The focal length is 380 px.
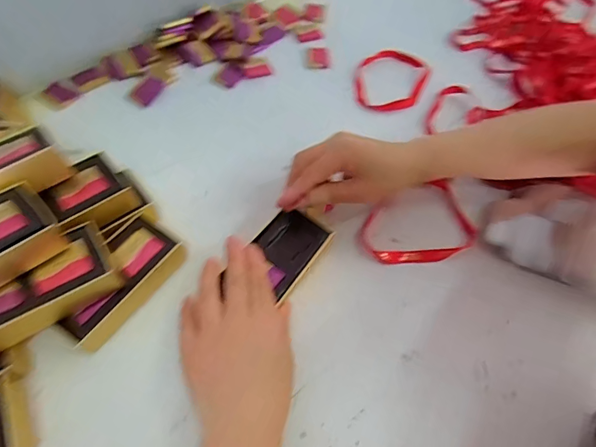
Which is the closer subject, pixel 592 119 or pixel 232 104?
pixel 592 119

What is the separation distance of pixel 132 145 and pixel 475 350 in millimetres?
413

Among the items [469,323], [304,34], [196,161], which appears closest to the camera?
[469,323]

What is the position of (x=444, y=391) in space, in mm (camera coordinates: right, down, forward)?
(124, 142, 317)

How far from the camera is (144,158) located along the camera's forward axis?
427mm

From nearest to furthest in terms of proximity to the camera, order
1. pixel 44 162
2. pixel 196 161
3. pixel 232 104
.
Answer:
pixel 44 162 → pixel 196 161 → pixel 232 104

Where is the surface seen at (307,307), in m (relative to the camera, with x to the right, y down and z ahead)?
(0.008, 0.077, 0.343)

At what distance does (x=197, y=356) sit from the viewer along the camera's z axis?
27.3 cm

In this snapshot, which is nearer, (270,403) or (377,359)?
(270,403)

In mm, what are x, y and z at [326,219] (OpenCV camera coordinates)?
(30, -4, 396)

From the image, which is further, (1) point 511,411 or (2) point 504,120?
(2) point 504,120

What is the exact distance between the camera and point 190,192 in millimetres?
405

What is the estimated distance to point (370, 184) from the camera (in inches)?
13.30

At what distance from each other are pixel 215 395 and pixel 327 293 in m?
0.14

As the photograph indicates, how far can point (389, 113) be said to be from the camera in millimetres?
481

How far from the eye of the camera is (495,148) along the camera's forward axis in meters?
0.35

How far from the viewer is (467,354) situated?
33.2cm

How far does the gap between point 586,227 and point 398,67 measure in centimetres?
30.4

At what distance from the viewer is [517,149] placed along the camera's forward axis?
350 mm

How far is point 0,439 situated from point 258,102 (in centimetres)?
41.3

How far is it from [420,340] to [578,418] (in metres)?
0.13

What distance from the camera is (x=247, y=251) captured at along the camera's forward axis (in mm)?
334

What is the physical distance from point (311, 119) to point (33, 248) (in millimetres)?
339
